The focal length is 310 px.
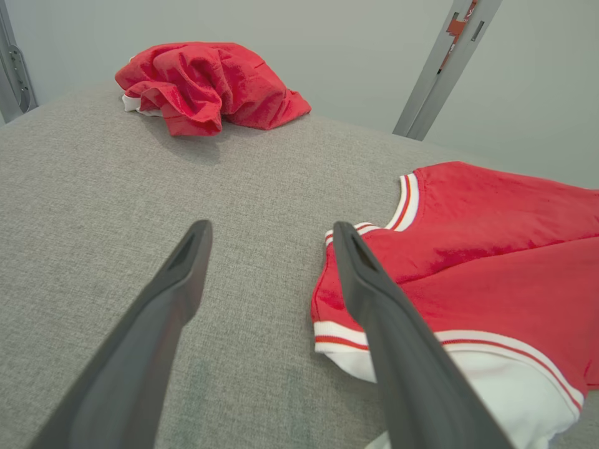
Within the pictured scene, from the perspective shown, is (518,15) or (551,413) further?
(518,15)

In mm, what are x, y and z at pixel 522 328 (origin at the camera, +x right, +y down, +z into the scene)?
(132, 62, 194)

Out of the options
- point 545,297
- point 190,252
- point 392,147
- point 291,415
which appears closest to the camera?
point 190,252

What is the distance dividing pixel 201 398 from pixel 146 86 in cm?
27.2

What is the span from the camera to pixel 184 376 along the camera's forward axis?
15.0 cm

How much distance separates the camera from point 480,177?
0.976 ft

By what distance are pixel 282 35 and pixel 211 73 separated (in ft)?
1.472

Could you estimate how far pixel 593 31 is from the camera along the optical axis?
22.29 inches

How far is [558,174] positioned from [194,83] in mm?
856

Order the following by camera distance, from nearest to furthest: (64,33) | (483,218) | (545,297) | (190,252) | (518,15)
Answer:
(190,252)
(545,297)
(483,218)
(518,15)
(64,33)

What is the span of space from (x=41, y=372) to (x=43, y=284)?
0.051m

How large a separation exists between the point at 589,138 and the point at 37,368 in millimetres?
972

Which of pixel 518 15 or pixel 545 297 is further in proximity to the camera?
pixel 518 15

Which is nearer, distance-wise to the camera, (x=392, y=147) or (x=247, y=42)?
(x=392, y=147)

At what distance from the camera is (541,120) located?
0.680 meters

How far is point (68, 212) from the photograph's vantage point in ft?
0.645

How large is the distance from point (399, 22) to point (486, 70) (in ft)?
0.670

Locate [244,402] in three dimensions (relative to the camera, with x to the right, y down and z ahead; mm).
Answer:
(-27, 88, 150)

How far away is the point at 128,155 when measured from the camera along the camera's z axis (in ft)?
0.829

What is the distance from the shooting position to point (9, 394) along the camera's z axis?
0.408ft

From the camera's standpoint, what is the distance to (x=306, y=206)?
254 mm

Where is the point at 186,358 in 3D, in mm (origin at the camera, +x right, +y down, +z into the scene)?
(-59, 71, 155)

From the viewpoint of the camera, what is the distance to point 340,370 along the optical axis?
0.172 metres
